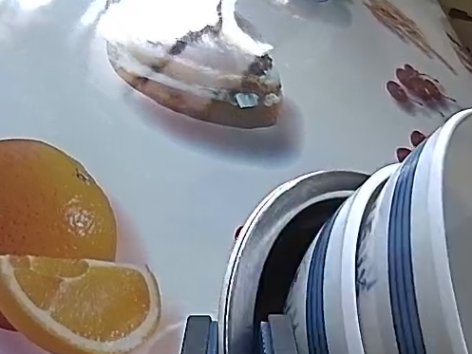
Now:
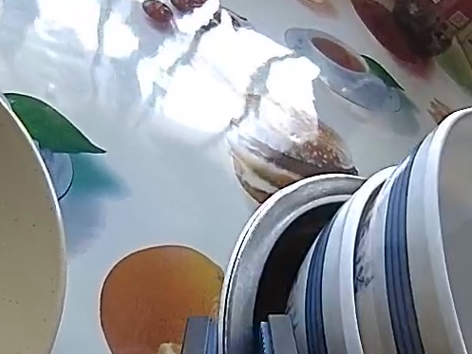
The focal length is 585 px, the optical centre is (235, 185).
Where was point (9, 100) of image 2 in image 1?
out of view
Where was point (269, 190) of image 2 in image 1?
[152, 77]
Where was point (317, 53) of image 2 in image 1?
out of view
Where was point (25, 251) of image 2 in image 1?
out of view
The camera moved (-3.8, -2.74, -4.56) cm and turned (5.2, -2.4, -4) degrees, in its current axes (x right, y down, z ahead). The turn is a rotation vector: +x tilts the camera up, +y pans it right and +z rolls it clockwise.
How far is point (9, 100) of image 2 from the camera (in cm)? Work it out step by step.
In image 1: out of view, so can't triangulate
Depth by eye ≈ 22.1 cm
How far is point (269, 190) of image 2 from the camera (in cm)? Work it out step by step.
In image 1: (152, 77)
Lens distortion: small
With the camera's turn undone = (152, 77) rotated by (-5.2, 2.4, 4) degrees = (184, 127)
Disparity in x = 184 − 269 = -85 px
Pixels from centre = 184 − 235 = -51 px
Depth = (focal length × move right − pixels from centre × move ahead) / disparity = (585 × (-3.8) − (-51) × (-4.56)) / (-85) = (-2223 − 232.56) / (-85) = -2455.56 / (-85) = 28.9 cm
